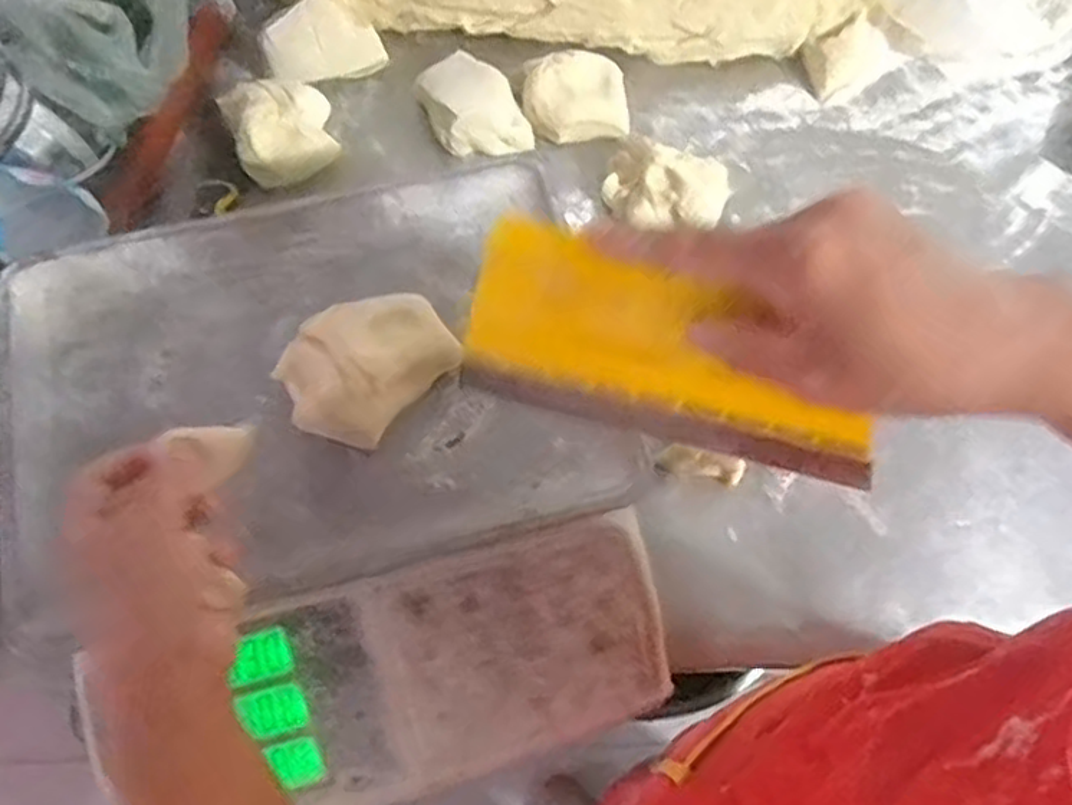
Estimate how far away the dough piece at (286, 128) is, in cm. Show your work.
Endpoints: (260, 79), (299, 183)
Actual size ~ 8.6 cm
Size in the image = sqrt((299 - 260)**2 + (183 - 79)**2) = 111 px
Focal length ~ 860 px
Distance = focal length * actual size / size in the image = 860 * 8.6 / 111 = 66.6 cm
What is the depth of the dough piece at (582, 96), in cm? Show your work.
Endpoints: (520, 96), (626, 96)
Actual size ~ 8.4 cm
Size in the image = 626 - 520 = 106 px
Distance = focal length * actual size / size in the image = 860 * 8.4 / 106 = 68.2 cm
